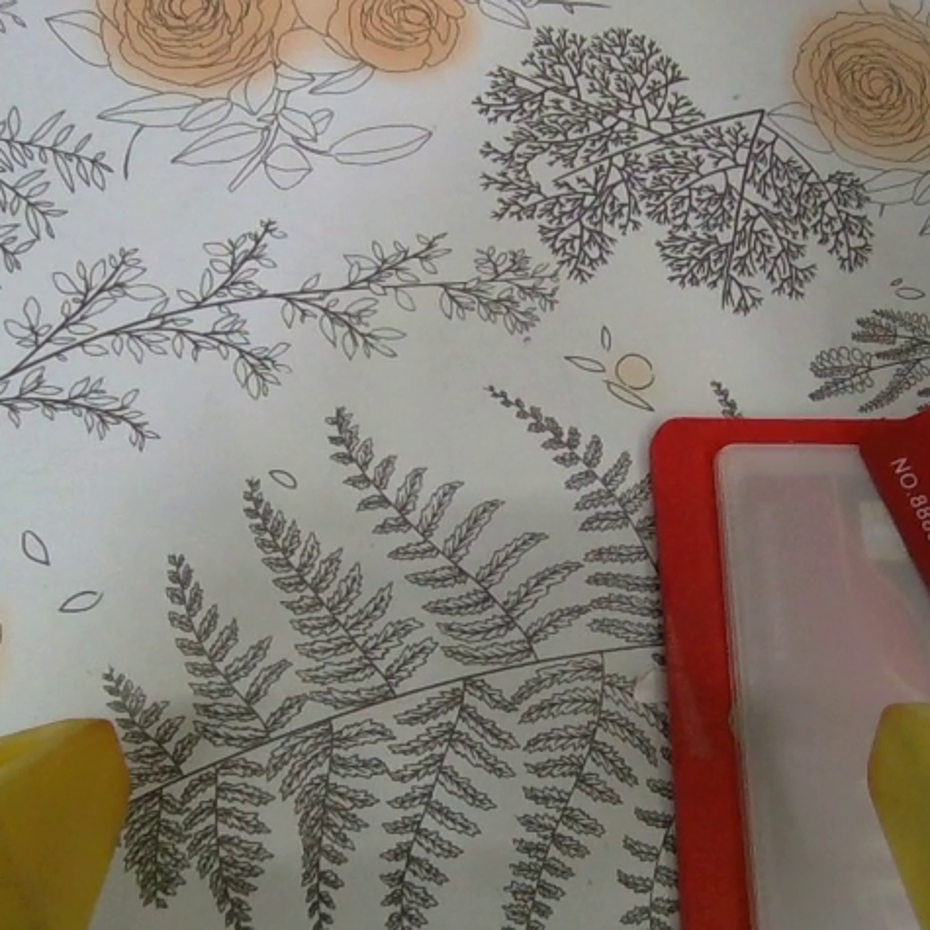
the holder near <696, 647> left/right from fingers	3.5 cm right.
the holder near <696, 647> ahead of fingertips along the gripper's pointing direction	3.6 cm.
